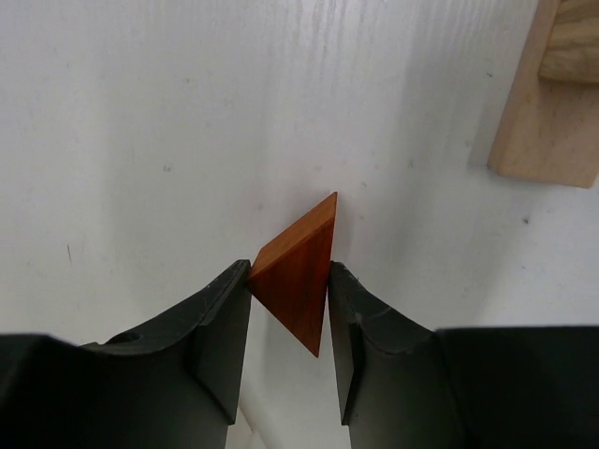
Query: Depth of the spot at x=581, y=53 from the viewer?
[a] 2.2 cm [b] 1.1 cm [c] 4.3 cm [d] 8.5 cm
Result: [d] 8.5 cm
Query: How much distance separates the camera from the spot at x=459, y=275?
[a] 15.1 cm [b] 5.5 cm [c] 9.1 cm [d] 3.3 cm
Result: [a] 15.1 cm
Query: How much further away from here is the spot at x=416, y=231 than the spot at x=546, y=133?
[a] 3.6 cm [b] 2.0 cm
Result: [a] 3.6 cm
Query: Which one is more in the foreground, the spot at x=485, y=72 or the spot at x=67, y=27?
[a] the spot at x=67, y=27 [b] the spot at x=485, y=72
Result: [b] the spot at x=485, y=72
Query: From this vantage point, how far off is the red-brown triangular block at x=298, y=285?
[a] 21.8 cm [b] 13.0 cm [c] 7.8 cm
Result: [b] 13.0 cm
Query: Work out how far the spot at x=314, y=50 is from the camera's viewpoint.
[a] 12.8 cm [b] 6.3 cm [c] 3.1 cm [d] 26.1 cm
Result: [a] 12.8 cm
